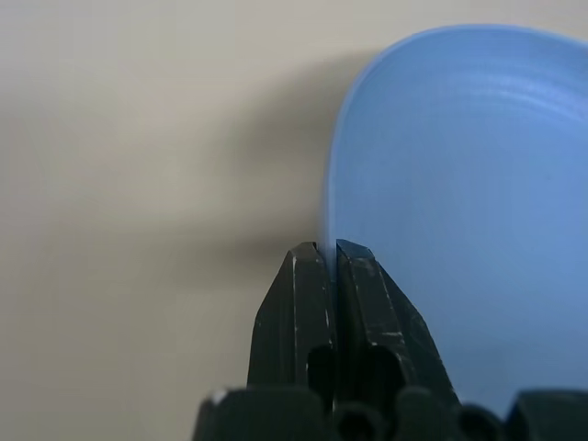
- Which has more distance from the camera: the surface at (439, 153) or the surface at (270, 332)?
- It would be the surface at (439, 153).
- Which has more distance from the camera: the surface at (420, 365) or the surface at (271, 114)?
- It would be the surface at (271, 114).
- Which has more distance from the camera: the surface at (439, 216) or the surface at (332, 385)?
- It would be the surface at (439, 216).
- Are the camera and the surface at (306, 342) separated by more than 0.03 metres?
- yes
- how far is it the surface at (439, 153) to the surface at (332, 385)
Use m.
- Somewhere around 0.105 metres.
